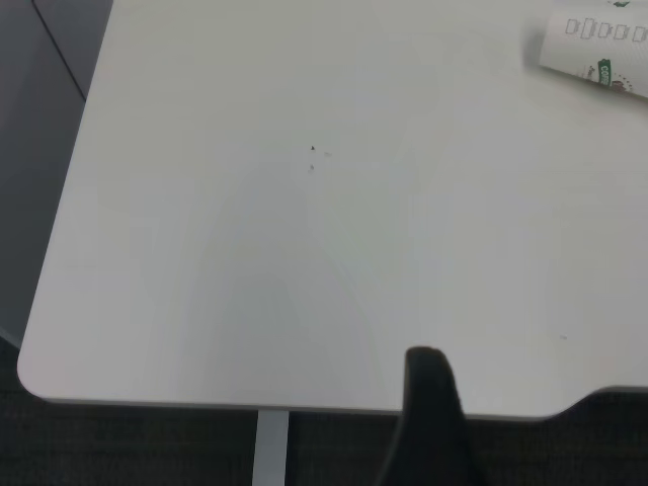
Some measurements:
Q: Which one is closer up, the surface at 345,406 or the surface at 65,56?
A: The surface at 345,406.
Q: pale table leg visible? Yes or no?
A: Yes.
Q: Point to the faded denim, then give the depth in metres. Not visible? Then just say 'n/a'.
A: n/a
